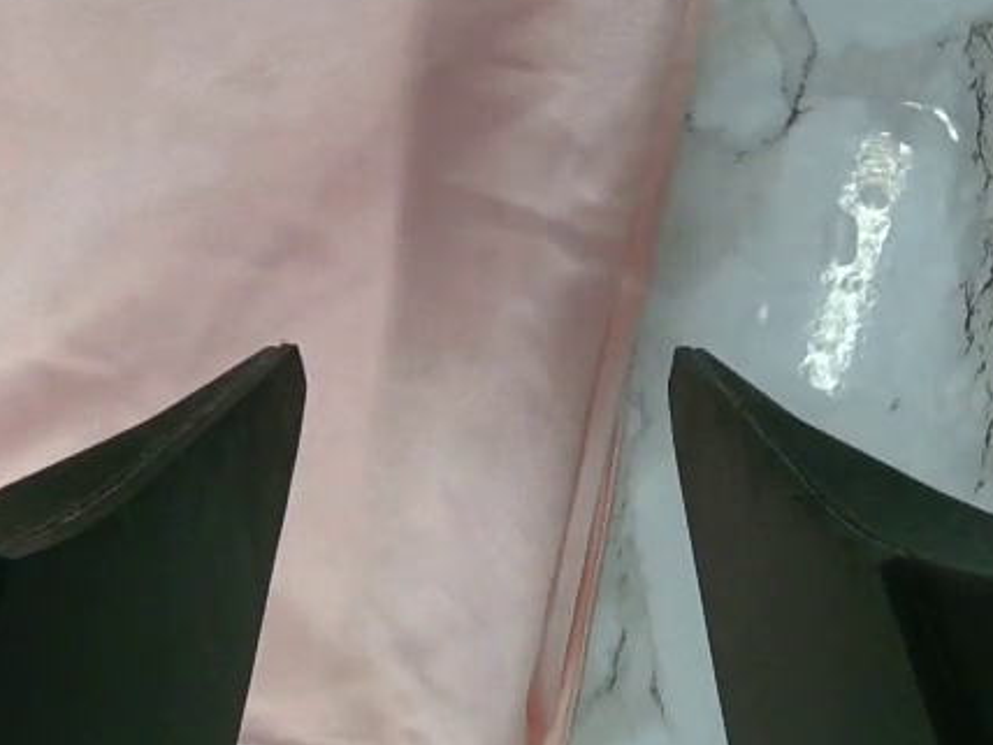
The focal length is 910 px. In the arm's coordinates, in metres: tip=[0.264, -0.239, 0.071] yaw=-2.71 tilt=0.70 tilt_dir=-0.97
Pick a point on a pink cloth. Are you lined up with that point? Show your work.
Pink cloth: at (219, 24)
Where the gripper would land, going straight down: (522, 296)
Error right in the image ≈ -0.065 m
Error up in the image ≈ 0.058 m
Image right, in the arm's axes = (cos(yaw), sin(yaw)) = (cos(-2.71), sin(-2.71)) = (-0.908, -0.418)
Image up, in the arm's axes = (-sin(yaw), cos(yaw)) = (0.418, -0.908)
Move = error right · image right + error up · image up = -0.065 · (-0.908, -0.418) + 0.058 · (0.418, -0.908) = (0.083, -0.025) m
New position = tip + move = (0.264, -0.239) + (0.083, -0.025) = (0.347, -0.264) m
Distance to move = √(0.083² + (-0.025)²) = 0.087 m
Lined up (within 0.02 m)? 0.087 ≥ 0.02, so no
